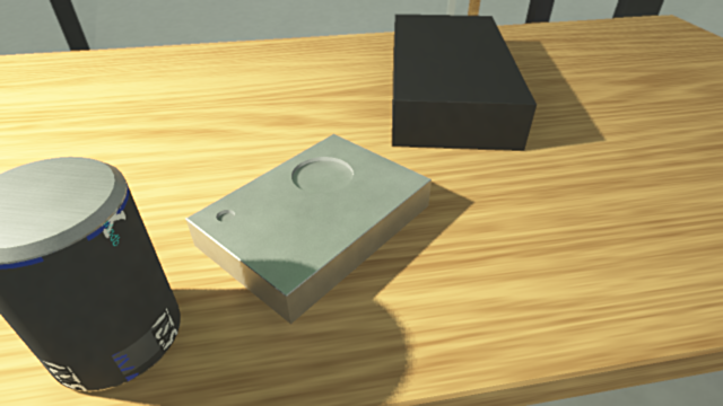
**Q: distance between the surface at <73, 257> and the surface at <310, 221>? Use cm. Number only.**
15

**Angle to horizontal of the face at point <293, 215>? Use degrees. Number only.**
0

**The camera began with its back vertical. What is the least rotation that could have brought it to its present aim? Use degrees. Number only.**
40

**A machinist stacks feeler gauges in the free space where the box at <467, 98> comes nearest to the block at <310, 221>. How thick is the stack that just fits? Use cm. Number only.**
5

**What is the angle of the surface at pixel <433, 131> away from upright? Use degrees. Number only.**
0

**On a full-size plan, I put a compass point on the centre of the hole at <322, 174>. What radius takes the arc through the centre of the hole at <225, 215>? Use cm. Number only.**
8

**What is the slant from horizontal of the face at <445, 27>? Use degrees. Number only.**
0

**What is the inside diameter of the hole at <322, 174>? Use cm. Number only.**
5

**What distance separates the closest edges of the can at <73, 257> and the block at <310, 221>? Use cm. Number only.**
4

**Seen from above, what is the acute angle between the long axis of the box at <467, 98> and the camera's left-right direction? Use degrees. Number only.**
86

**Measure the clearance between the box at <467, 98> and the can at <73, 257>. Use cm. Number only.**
24

